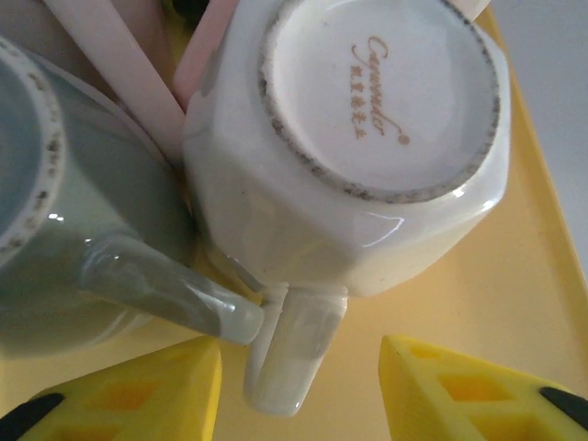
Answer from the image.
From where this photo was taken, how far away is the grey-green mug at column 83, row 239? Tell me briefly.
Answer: About 6.7 cm.
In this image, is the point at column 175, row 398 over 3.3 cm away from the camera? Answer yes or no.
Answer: Yes
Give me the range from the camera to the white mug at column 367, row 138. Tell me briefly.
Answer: Maybe 6.2 cm.
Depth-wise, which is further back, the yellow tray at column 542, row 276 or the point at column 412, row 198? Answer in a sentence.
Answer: The yellow tray at column 542, row 276 is the farther one.
